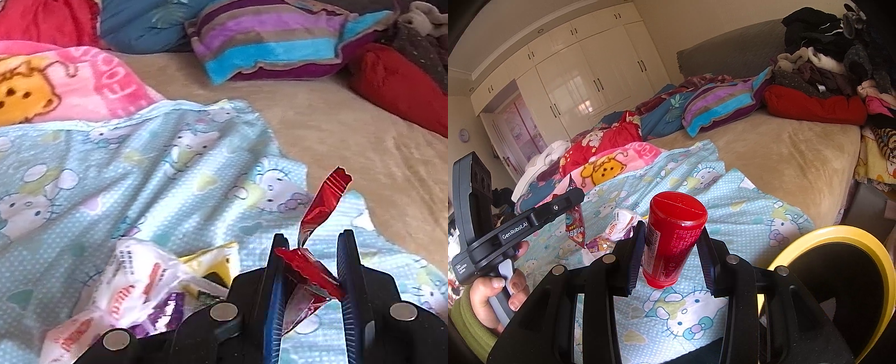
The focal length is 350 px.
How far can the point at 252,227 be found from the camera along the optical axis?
389 mm

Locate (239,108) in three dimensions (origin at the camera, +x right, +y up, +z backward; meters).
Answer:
(0.027, 0.135, -0.638)

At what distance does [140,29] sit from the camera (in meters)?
0.774

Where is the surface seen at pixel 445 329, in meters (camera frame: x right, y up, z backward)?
(0.048, -0.035, -0.063)

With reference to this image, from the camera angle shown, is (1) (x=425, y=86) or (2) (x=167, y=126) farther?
(1) (x=425, y=86)

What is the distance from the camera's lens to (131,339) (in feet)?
0.240

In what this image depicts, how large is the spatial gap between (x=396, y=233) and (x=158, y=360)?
1.422 ft

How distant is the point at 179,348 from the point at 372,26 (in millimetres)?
957

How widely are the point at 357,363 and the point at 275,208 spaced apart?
359mm

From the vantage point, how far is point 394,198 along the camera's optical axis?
48.9 centimetres

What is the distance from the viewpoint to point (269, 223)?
1.282 feet

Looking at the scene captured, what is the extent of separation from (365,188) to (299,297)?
43.9cm

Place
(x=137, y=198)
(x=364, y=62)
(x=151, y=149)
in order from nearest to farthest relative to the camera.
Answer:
(x=137, y=198) → (x=151, y=149) → (x=364, y=62)

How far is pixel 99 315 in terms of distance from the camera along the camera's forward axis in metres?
0.230

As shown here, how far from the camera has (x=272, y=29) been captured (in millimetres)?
718

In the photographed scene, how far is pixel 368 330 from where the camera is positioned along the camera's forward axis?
7.0 centimetres

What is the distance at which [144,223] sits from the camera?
356mm

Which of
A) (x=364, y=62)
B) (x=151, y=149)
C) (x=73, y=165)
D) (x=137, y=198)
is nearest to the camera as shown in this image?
(x=137, y=198)

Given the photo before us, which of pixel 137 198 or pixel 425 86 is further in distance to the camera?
pixel 425 86

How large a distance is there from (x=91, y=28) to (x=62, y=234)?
18.81 inches

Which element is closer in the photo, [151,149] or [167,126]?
[151,149]

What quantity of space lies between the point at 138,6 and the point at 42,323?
72.9 centimetres

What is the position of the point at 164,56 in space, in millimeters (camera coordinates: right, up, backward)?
(-155, 298, -806)
